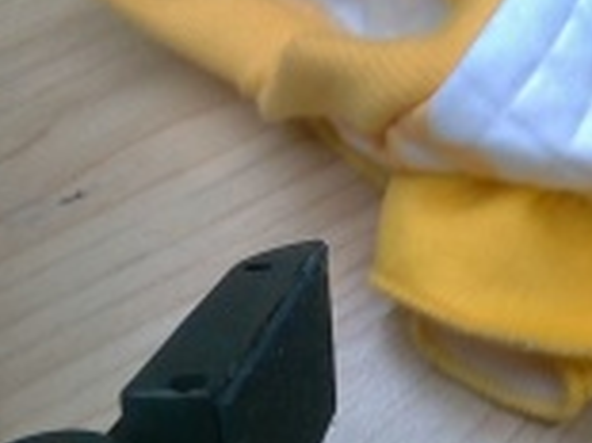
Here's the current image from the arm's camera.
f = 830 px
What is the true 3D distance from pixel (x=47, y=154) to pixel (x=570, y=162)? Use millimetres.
approx 114 millimetres
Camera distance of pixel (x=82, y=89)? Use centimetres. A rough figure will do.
20 centimetres or so.
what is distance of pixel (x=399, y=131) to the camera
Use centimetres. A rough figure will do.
Approximately 13 centimetres.
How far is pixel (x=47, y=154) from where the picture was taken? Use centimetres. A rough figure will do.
I'd estimate 19 centimetres.
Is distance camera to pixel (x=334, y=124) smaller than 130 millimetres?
no
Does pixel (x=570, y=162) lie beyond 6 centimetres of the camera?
yes
